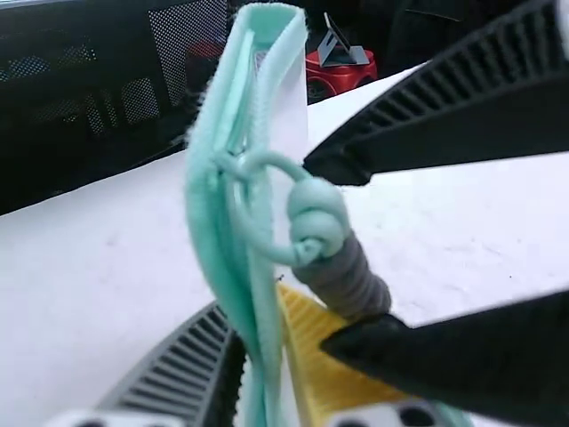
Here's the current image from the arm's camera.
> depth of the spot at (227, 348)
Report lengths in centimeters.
10.1 centimeters
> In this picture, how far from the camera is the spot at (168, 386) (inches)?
3.4 inches
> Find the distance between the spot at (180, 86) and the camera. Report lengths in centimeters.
64.7 centimeters
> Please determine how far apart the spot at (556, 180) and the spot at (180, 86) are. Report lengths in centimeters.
53.8 centimeters
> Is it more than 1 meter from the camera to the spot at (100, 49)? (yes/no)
no
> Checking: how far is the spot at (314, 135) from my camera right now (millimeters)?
555 millimeters
